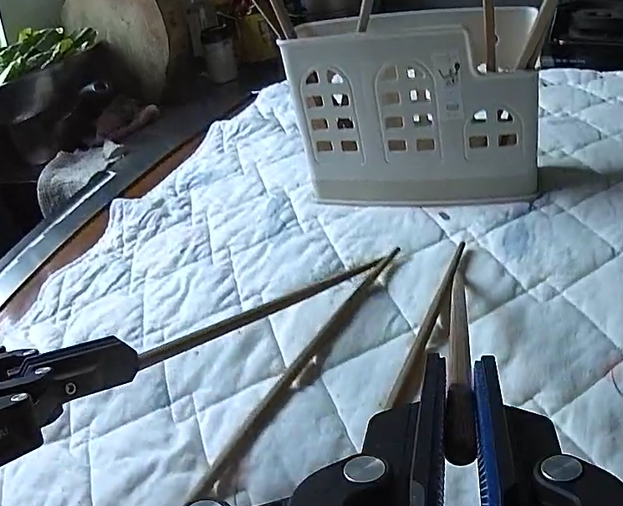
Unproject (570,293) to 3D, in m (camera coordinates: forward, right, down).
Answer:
(0.284, 0.156, 0.026)

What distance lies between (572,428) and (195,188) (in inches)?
17.41

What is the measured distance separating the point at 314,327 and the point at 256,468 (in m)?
0.10

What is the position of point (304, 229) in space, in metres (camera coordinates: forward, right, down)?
(0.418, -0.006, -0.019)

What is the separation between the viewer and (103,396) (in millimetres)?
314

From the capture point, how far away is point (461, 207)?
1.277 ft

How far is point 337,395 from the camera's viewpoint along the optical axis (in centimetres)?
27.2

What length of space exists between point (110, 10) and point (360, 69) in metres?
0.73

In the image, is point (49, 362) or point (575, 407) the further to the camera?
point (575, 407)

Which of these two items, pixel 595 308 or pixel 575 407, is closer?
pixel 575 407

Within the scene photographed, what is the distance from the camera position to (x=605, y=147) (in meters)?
0.41

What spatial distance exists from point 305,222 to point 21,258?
1.291ft

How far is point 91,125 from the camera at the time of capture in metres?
0.88

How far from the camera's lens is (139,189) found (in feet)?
2.01

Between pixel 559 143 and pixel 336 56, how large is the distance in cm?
23.7

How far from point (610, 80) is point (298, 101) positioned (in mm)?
419

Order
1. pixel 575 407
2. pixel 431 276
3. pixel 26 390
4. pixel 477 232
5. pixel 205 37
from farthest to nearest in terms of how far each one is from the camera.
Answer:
pixel 205 37 > pixel 477 232 > pixel 431 276 > pixel 575 407 > pixel 26 390

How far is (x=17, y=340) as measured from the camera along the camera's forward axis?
396 mm

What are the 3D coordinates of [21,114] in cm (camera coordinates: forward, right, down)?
(81.0, -54.6, -23.6)

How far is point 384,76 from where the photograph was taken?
0.35 metres

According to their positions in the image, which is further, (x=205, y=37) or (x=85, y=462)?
(x=205, y=37)

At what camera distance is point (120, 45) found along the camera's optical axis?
2.894 ft

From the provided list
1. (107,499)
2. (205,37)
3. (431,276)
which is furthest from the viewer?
(205,37)
